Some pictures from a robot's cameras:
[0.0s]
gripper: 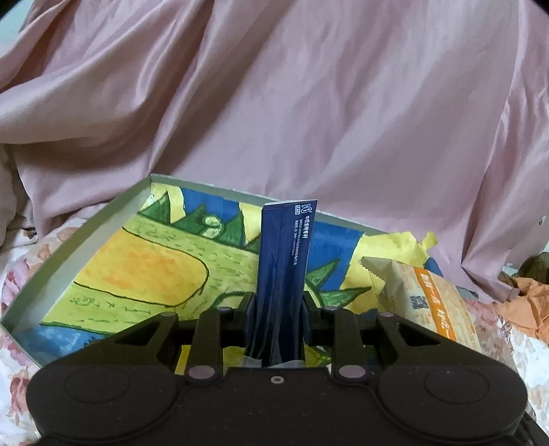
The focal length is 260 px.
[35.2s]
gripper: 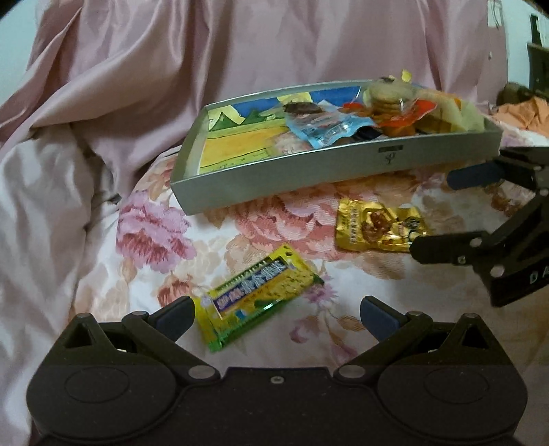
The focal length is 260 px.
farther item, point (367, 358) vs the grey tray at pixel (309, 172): The grey tray at pixel (309, 172)
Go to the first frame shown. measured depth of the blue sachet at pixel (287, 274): 11.3 cm
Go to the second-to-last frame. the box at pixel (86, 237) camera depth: 18.5 cm
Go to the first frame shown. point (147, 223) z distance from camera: 25.2 cm
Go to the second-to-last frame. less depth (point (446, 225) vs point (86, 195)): Point (86, 195)
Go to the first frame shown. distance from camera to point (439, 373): 5.1 cm
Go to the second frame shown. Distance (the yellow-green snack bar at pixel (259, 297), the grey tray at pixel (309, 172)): 10.6 cm
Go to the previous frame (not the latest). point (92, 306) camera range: 15.8 cm
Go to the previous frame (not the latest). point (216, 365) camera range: 6.2 cm
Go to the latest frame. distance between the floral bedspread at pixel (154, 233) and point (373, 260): 22.0 cm
